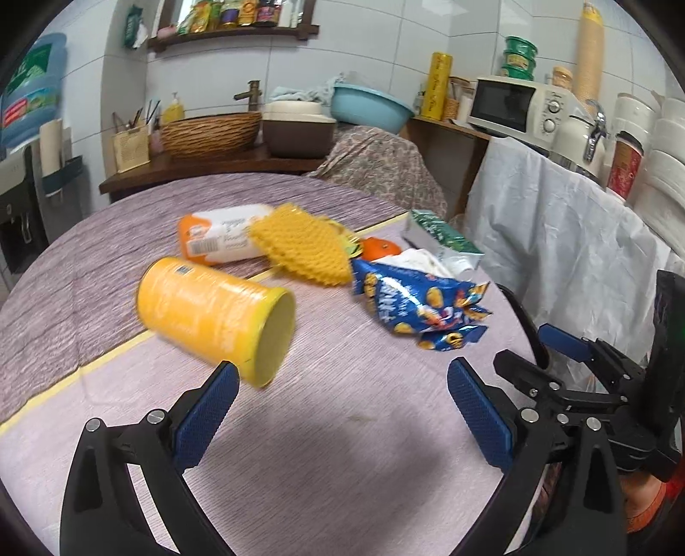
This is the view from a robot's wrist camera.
The image puts the blue snack bag at x=420, y=306 at a depth of 21.4 cm.
The patterned cloth at x=381, y=167 lies at roughly 81.4 cm from the camera.
Checking the round table at x=343, y=428 against the green carton at x=441, y=240, the one with less depth is the round table.
Comparing pixel x=345, y=378 and the orange-and-white packet at x=218, y=238, the more distant object is the orange-and-white packet at x=218, y=238.
